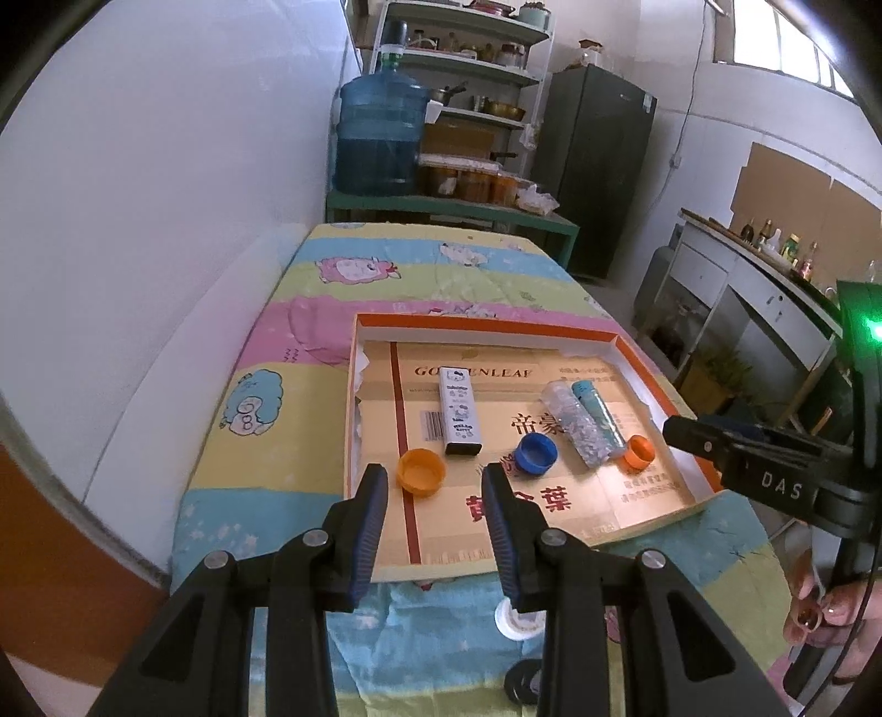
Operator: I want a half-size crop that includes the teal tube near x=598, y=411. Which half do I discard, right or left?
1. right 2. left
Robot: 2
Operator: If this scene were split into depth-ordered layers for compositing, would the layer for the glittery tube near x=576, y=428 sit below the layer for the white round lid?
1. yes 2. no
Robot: 1
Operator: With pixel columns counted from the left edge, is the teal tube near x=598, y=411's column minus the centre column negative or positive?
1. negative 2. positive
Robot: 2
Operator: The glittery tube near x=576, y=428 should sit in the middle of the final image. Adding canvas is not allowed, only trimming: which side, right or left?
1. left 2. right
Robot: 1
